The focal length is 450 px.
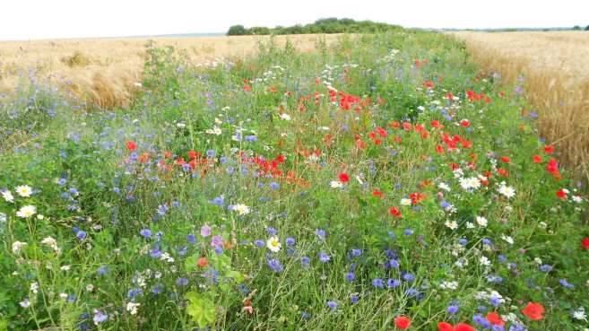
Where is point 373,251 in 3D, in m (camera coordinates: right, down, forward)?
(0.45, 0.49, 2.55)

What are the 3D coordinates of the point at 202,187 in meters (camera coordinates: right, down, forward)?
(-0.64, 0.15, 3.08)

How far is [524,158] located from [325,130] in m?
1.93

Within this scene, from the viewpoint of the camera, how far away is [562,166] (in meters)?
4.74

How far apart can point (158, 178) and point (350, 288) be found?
67.1 inches

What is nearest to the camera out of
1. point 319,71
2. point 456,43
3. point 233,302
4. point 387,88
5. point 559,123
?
point 233,302

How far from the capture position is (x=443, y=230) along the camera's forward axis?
10.4ft

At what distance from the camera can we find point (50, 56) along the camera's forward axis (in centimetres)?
1133

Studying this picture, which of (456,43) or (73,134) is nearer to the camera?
(73,134)

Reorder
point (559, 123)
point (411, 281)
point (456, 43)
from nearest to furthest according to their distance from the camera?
point (411, 281) < point (559, 123) < point (456, 43)

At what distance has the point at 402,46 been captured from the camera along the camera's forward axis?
13.6 m

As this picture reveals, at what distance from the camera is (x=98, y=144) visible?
11.2ft

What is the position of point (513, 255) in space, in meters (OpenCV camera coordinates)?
(1.45, 0.59, 2.96)

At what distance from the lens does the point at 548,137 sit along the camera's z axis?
5376 millimetres

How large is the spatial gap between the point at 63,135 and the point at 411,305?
319 cm

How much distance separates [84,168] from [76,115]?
12.0 feet

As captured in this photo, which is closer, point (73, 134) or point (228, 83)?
point (73, 134)

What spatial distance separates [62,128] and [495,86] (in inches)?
281

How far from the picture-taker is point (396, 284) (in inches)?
88.7

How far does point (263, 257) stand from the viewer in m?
2.18

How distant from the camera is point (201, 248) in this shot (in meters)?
2.21

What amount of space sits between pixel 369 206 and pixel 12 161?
2.42m

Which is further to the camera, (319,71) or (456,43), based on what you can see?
(456,43)
